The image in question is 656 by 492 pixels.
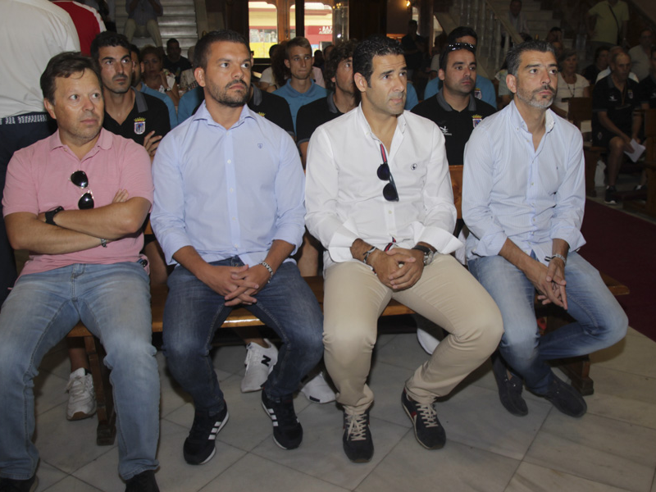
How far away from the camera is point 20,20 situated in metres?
2.92

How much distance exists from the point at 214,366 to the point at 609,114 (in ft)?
17.0

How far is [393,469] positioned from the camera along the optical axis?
7.48 feet

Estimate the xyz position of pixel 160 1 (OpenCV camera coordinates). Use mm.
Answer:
(-2818, -4132, 10677)

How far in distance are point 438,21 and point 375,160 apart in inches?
412

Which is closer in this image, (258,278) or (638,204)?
(258,278)

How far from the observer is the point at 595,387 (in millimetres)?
2795

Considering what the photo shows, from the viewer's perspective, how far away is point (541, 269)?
2.47 meters

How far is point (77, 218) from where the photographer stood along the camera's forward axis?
2.30m

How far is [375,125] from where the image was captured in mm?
2592

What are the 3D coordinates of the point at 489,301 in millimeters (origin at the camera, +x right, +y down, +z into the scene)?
(617, 212, 2342)

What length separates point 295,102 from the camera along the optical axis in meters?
4.58

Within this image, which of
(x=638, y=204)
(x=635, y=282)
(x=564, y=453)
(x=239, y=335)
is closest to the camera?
(x=564, y=453)

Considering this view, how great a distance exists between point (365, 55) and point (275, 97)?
1386 millimetres

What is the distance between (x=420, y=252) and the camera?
7.95 feet

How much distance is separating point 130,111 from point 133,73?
0.21m

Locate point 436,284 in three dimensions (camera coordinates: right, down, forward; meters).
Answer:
(0.42, 0.15, 2.40)

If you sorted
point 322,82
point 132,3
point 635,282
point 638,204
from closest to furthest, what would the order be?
point 635,282
point 638,204
point 322,82
point 132,3

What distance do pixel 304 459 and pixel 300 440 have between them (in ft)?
0.30

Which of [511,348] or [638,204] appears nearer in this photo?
[511,348]

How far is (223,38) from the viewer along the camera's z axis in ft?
8.20

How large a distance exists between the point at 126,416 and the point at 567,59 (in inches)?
263
